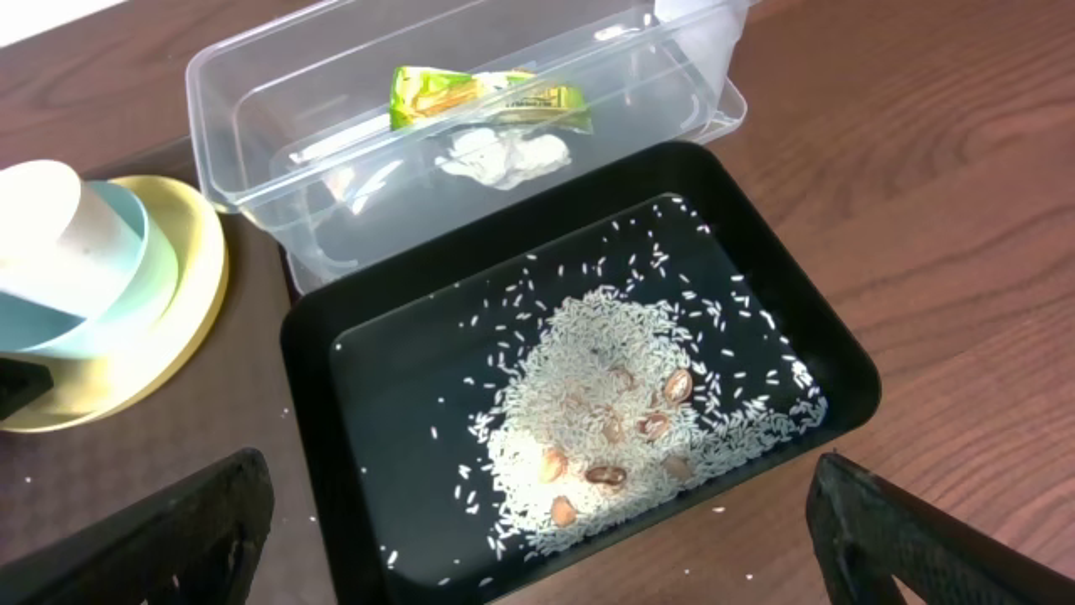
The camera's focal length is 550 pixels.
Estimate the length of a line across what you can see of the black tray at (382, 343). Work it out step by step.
Physical size ≈ 27.2 cm
Edge pixels: (313, 484), (801, 272)
Apparent size = √((801 − 313)² + (484 − 272)²) = 532 px
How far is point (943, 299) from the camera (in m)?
0.30
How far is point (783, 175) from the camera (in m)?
0.34
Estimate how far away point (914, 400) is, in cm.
27.7
